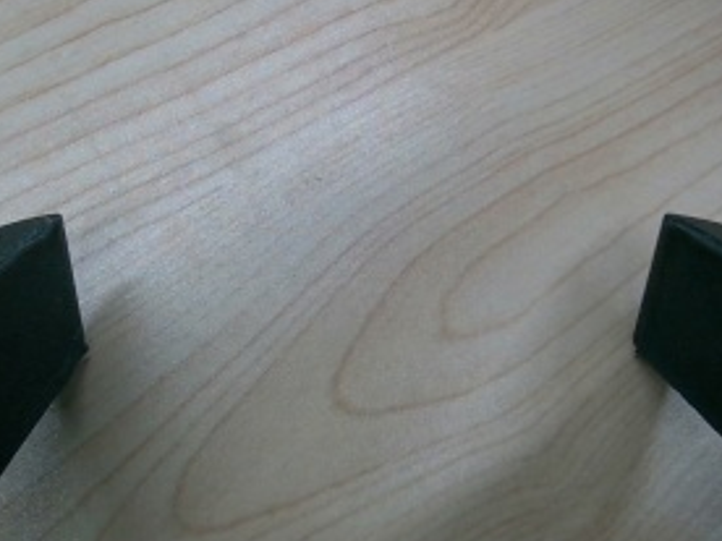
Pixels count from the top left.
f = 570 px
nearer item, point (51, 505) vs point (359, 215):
point (51, 505)
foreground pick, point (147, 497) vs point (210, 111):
point (147, 497)
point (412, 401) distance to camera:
3.7 in
